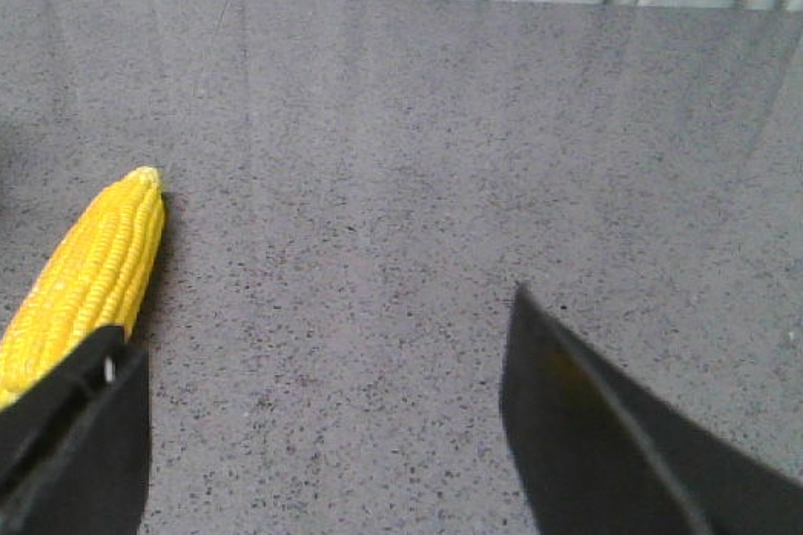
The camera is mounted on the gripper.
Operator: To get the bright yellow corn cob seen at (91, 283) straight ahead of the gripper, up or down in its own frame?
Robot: down
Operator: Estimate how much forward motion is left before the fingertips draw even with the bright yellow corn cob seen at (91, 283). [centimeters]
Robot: 21.1
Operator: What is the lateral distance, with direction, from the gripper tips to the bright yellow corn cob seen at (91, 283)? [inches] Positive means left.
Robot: 4.1
